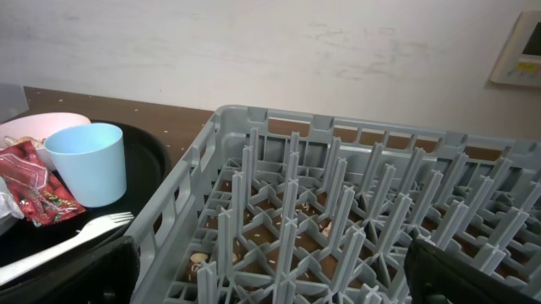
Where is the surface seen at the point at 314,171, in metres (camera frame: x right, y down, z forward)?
(0.072, 0.031, 0.430)

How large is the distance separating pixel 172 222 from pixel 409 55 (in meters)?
0.529

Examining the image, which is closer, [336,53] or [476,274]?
[476,274]

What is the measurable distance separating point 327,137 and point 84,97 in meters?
0.592

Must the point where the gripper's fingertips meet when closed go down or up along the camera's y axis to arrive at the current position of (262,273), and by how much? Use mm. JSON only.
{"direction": "down", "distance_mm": 83}

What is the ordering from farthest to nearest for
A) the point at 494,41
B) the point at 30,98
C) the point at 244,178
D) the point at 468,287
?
1. the point at 30,98
2. the point at 494,41
3. the point at 244,178
4. the point at 468,287

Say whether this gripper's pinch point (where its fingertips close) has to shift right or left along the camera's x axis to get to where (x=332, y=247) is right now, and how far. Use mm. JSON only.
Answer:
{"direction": "right", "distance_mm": 70}

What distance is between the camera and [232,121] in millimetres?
408

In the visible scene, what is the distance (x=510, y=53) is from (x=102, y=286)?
0.683 meters

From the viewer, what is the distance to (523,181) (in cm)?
40.1

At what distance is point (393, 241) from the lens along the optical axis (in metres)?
0.280

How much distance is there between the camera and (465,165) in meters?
0.408

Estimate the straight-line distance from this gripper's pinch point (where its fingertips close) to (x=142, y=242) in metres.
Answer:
0.137

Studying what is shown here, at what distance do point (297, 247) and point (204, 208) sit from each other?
0.389ft

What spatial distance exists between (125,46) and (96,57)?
0.268 ft

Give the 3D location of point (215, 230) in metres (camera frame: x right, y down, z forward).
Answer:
(-0.057, 0.086, 0.301)

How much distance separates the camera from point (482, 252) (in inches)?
10.69

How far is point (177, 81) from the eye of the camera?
625 mm

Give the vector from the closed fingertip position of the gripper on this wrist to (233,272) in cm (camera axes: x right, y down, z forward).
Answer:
(-3.2, 7.9, 16.2)

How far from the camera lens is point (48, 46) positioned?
0.624 meters

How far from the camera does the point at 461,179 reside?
0.414 m

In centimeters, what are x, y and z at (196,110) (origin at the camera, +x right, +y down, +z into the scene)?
(-16.7, -9.6, 63.9)

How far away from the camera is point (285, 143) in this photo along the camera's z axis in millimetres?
422

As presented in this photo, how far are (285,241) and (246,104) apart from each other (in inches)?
17.53

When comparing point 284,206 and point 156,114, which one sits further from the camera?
point 156,114

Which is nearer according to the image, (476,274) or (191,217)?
(476,274)

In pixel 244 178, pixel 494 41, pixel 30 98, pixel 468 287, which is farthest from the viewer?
pixel 30 98
